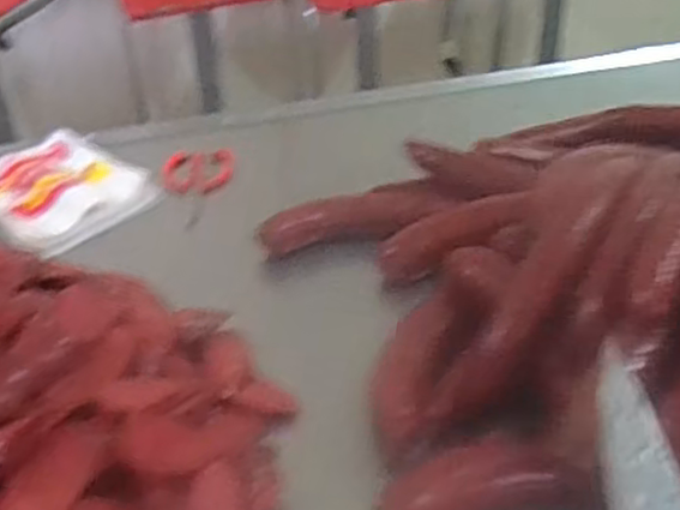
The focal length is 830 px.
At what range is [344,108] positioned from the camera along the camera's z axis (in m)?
1.054

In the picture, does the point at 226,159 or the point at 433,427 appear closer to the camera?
the point at 433,427

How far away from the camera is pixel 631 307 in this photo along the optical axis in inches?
21.12

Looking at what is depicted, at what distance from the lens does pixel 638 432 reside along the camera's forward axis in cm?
32.1

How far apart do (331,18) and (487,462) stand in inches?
60.19

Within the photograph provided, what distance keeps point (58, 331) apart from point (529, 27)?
5.505 ft

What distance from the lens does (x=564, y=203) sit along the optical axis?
653 mm

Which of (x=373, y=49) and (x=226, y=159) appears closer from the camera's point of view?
(x=226, y=159)

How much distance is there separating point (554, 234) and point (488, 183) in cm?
19.1

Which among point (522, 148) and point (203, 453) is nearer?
point (203, 453)

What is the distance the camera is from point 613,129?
2.836 ft

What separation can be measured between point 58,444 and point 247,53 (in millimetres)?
1466

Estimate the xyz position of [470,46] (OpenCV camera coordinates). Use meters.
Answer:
(0.303, -0.486, 1.915)

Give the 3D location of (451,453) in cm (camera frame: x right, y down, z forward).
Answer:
(7.5, 13.3, 57.2)

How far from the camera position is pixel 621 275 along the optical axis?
0.560 m

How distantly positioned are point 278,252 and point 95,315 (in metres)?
0.233

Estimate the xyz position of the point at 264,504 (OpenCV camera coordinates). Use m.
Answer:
(-0.052, 0.169, 0.569)

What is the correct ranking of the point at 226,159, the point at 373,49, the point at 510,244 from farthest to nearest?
1. the point at 373,49
2. the point at 226,159
3. the point at 510,244

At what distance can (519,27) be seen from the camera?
2.008m

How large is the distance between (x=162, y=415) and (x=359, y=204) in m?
0.336

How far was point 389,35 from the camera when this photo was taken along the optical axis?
7.437 ft

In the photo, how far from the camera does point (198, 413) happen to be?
597mm

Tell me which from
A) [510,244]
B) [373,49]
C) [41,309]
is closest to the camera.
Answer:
[41,309]
